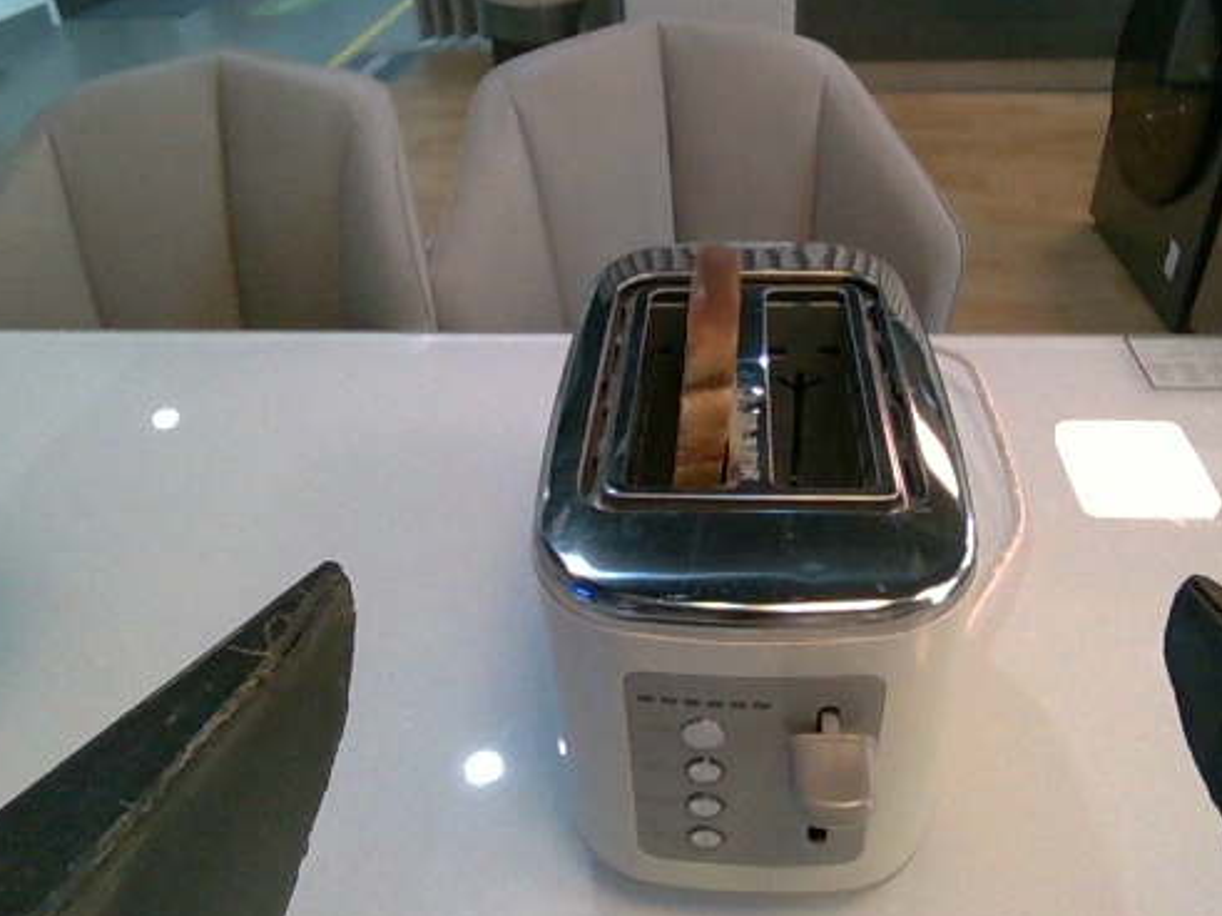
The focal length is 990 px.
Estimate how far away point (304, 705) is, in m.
0.087
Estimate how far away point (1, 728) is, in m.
0.496
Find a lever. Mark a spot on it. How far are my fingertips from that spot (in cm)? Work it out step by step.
Where the fingertips would meet: pixel (754, 607), depth: about 10.0 cm
Lever: pixel (830, 760), depth: about 32.8 cm
Ahead = object depth - fingertip depth = 32.8 - 10.0 = 22.8 cm
Right of the fingertips: about 4.3 cm
Down from the fingertips: about 10.2 cm
Total distance = sqrt(ahead^2 + right^2 + down^2) = sqrt(22.8^2 + 4.3^2 + 10.2^2) = 25.3 cm
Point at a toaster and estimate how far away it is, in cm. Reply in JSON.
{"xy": [757, 628], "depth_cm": 30.4}
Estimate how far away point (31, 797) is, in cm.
6.8
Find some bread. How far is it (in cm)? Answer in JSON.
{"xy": [718, 285], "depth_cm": 39.9}
